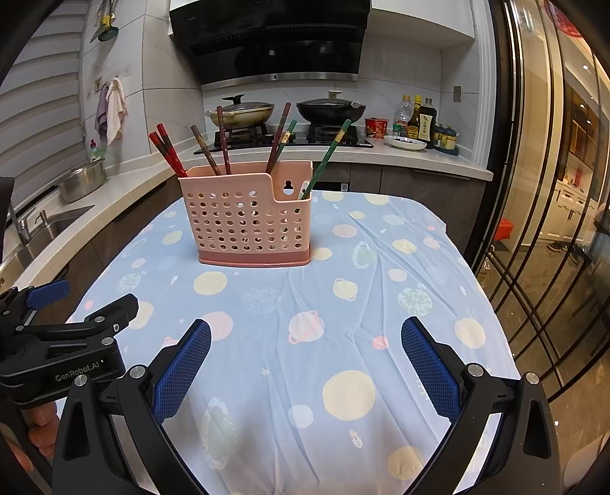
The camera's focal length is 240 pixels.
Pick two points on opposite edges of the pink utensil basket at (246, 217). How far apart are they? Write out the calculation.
Physical size ≈ 16.0 cm
Opposite edges: (245, 162), (248, 267)
Size in pixels = √((248 − 245)² + (267 − 162)²) = 105 px
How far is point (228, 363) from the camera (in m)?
0.225
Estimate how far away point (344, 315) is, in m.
0.281
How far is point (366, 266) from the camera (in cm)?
35.7
